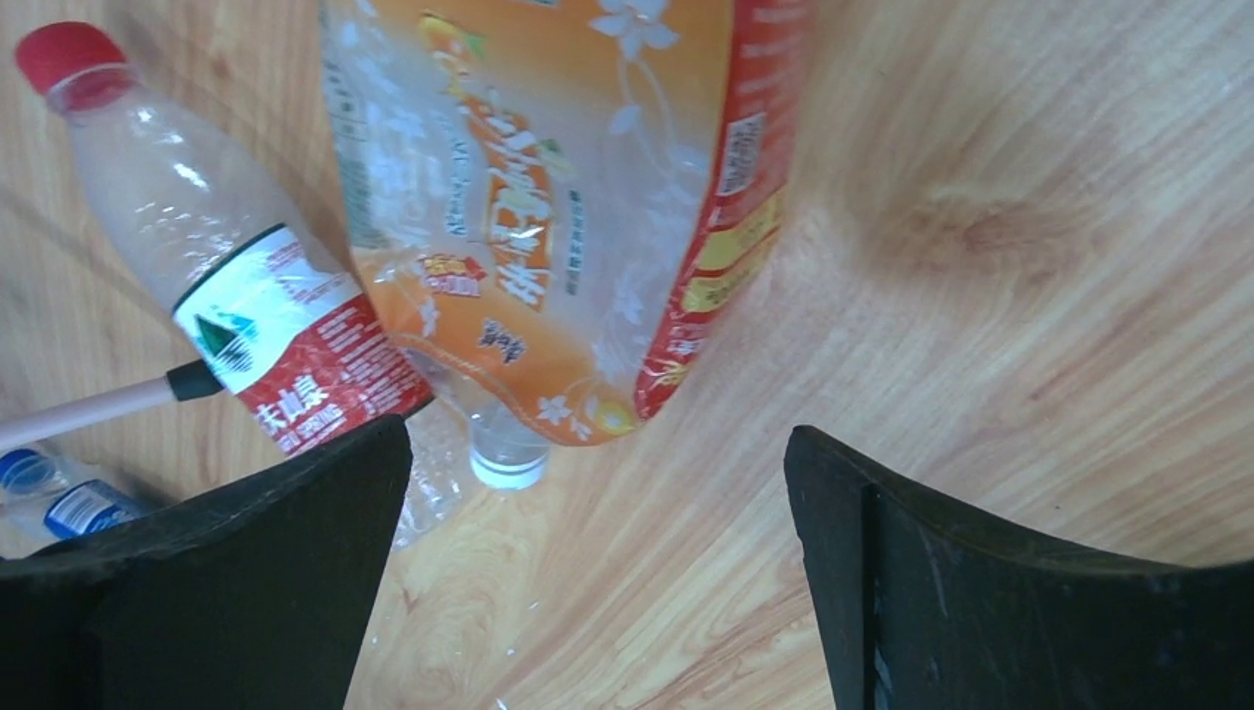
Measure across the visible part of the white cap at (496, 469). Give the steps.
Physical span ≈ 2.5 cm
Endpoints: (472, 467), (541, 474)
Span in pixels = √((541 − 472)² + (474 − 467)²) = 69 px
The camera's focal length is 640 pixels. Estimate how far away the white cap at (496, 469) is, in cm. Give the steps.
Depth = focal length × physical span ÷ span in pixels = 640 × 2.5 ÷ 69 = 23.2 cm
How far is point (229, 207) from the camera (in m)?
0.23
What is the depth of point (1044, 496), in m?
0.19
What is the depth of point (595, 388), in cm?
17.8
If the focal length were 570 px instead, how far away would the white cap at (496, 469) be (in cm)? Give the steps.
Depth = focal length × physical span ÷ span in pixels = 570 × 2.5 ÷ 69 = 20.7 cm
